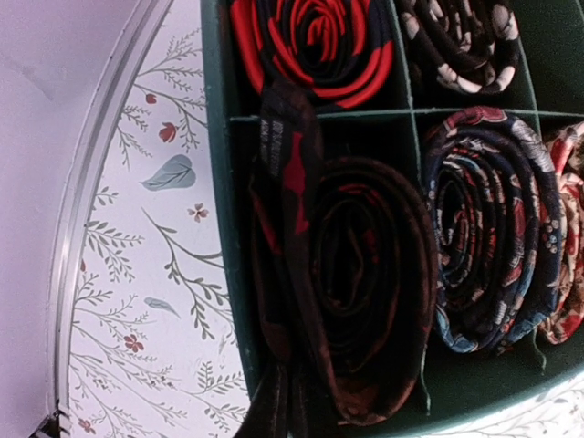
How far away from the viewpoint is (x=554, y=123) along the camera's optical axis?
0.100m

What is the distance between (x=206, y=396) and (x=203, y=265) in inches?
3.74

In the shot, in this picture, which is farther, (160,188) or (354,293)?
(160,188)

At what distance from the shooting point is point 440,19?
11.8 centimetres

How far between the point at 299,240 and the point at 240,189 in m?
0.027

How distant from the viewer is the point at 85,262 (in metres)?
0.174

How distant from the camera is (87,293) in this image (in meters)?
0.176

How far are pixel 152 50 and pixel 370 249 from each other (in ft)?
0.551

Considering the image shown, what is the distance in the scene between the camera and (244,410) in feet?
0.597

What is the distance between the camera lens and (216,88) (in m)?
0.080

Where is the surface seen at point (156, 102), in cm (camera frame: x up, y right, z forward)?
(6.6, -7.8, 16.4)

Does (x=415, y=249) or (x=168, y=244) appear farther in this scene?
(x=168, y=244)

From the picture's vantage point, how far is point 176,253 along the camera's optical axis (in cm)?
17.2

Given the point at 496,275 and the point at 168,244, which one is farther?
the point at 168,244

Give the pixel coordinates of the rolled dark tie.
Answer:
(356, 292)

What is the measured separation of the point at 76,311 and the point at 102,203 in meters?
0.084

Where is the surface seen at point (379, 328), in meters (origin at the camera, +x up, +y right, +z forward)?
(-0.043, 0.034, 0.109)

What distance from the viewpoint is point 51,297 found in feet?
0.591
